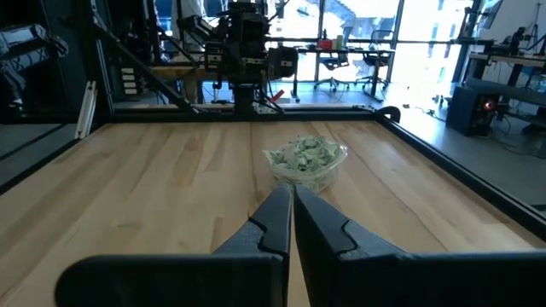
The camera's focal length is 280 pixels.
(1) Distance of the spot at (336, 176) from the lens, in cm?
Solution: 45.6 cm.
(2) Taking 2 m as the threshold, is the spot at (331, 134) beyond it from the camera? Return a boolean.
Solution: False
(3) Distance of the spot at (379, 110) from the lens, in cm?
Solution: 76.6 cm.
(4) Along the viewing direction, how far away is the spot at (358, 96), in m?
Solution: 4.335 m.
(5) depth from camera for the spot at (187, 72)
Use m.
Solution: 1.636 m.
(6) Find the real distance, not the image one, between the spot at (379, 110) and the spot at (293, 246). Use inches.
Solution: 22.5 in.
